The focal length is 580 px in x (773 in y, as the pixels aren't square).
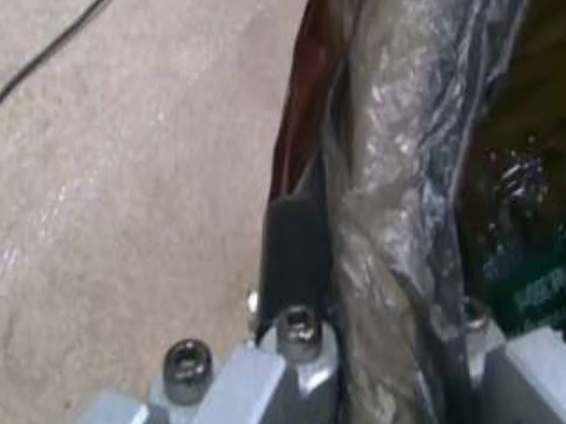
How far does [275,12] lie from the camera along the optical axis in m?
0.662

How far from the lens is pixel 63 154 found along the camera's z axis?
0.595 meters

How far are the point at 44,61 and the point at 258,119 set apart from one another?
26.0cm

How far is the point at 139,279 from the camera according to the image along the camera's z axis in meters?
0.527

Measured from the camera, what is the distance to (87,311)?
1.702ft

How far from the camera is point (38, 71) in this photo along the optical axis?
0.647 meters

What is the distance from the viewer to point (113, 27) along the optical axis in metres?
0.668

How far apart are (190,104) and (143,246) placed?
0.133m

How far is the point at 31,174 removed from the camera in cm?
58.7

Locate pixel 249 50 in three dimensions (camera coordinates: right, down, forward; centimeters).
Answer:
(-3.8, -13.6, 63.8)

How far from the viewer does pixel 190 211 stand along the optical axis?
0.553 m

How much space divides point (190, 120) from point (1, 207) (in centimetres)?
19.5

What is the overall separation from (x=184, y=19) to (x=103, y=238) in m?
0.228

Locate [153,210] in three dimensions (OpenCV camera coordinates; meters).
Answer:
(-0.124, -0.002, 0.558)
